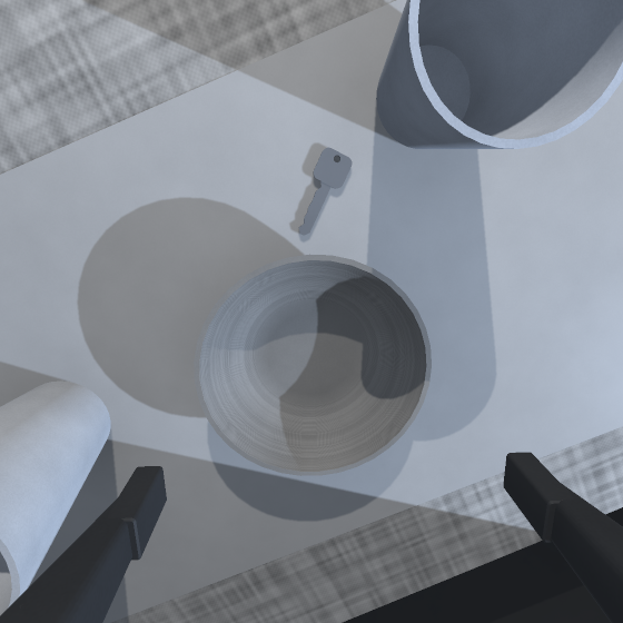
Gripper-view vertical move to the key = up
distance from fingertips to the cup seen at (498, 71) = 200 mm
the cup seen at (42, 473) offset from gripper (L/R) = left: 128 mm
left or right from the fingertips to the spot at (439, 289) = right
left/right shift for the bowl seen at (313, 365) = left: 3 mm
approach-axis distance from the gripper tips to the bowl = 129 mm
